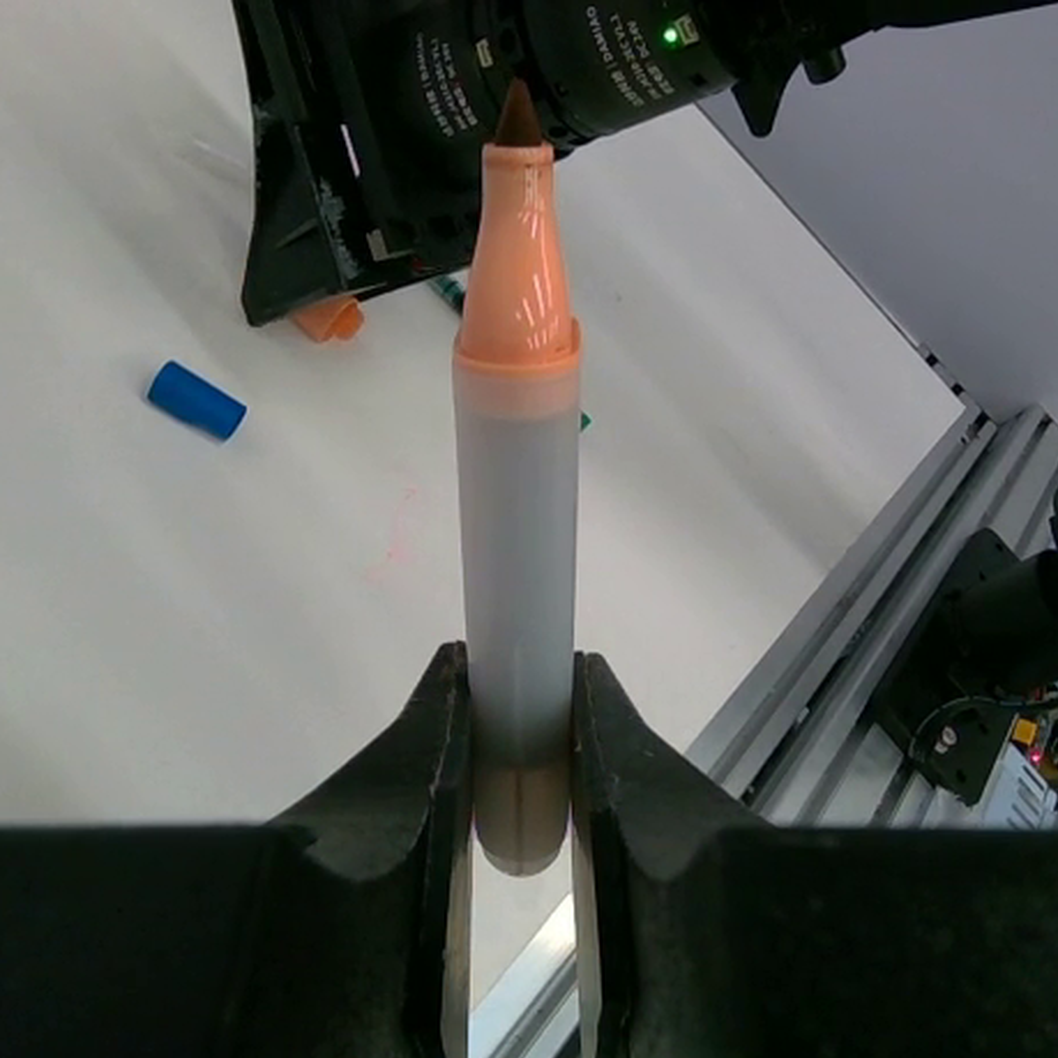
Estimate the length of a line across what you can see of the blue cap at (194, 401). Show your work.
Physical size ≈ 3.2 cm
Endpoints: (155, 377), (235, 427)
Size in pixels = √((235 − 155)² + (427 − 377)²) = 94 px
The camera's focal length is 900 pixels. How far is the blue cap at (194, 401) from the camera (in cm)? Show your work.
Depth = focal length × physical size ÷ size in pixels = 900 × 3.2 ÷ 94 = 30.6 cm
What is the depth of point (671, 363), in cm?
49.2
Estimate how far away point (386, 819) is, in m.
0.081
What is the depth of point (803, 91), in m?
0.702
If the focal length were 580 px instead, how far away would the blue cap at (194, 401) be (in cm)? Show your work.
Depth = focal length × physical size ÷ size in pixels = 580 × 3.2 ÷ 94 = 19.7 cm
